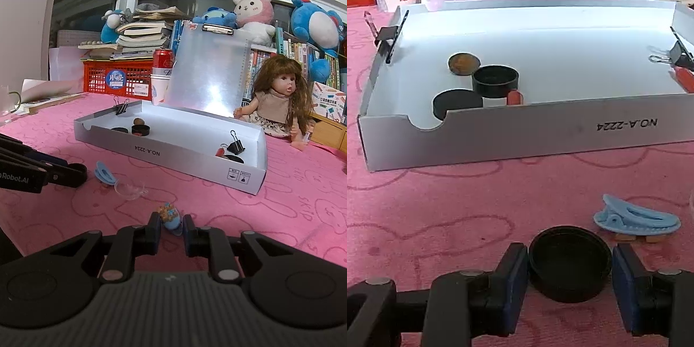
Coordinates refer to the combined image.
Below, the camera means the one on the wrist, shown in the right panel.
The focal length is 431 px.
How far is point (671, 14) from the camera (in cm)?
45.9
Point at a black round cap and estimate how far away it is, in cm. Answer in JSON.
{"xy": [570, 269], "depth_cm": 16.1}
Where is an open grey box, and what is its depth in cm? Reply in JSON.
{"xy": [592, 133], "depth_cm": 24.3}
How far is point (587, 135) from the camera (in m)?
0.243
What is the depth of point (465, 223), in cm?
19.6
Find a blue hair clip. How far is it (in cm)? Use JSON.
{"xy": [636, 220], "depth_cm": 18.8}
